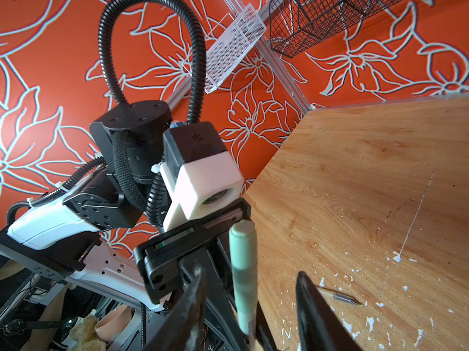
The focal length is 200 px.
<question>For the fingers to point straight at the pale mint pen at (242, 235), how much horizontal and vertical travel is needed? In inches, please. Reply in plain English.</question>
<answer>Before approaching the pale mint pen, the arm must first move 0.1 in left and 0.9 in up.</answer>
